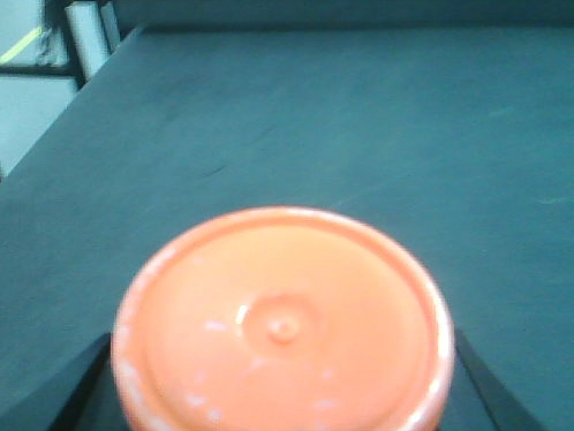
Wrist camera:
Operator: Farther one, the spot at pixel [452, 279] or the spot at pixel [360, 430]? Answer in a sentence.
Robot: The spot at pixel [452, 279] is more distant.
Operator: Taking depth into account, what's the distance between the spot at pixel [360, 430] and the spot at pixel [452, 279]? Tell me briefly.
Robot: Roughly 296 mm in a straight line.
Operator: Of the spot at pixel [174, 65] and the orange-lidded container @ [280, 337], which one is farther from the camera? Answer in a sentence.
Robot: It's the spot at pixel [174, 65].
